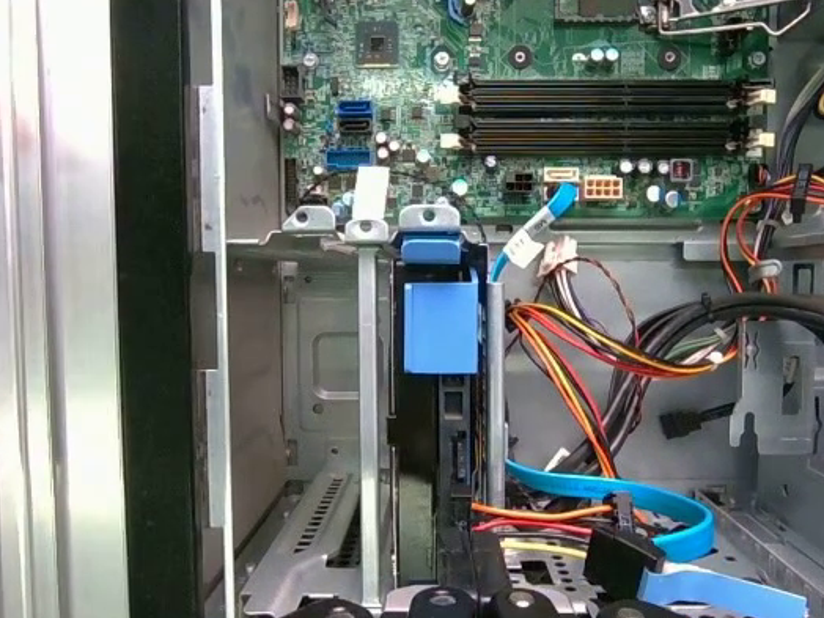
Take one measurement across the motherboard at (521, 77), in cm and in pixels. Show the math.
Actual size ≈ 24.4 cm
Edge pixels: (282, 77), (766, 77)
Size in the image = 766 - 282 = 484 px
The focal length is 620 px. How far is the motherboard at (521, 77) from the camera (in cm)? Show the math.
Depth = focal length · actual size / size in the image = 620 · 24.4 / 484 = 31.3 cm
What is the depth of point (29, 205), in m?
0.338
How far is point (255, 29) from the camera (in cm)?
28.3
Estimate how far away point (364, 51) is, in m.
0.313
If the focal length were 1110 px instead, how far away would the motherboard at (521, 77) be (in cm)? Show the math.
Depth = focal length · actual size / size in the image = 1110 · 24.4 / 484 = 56.0 cm
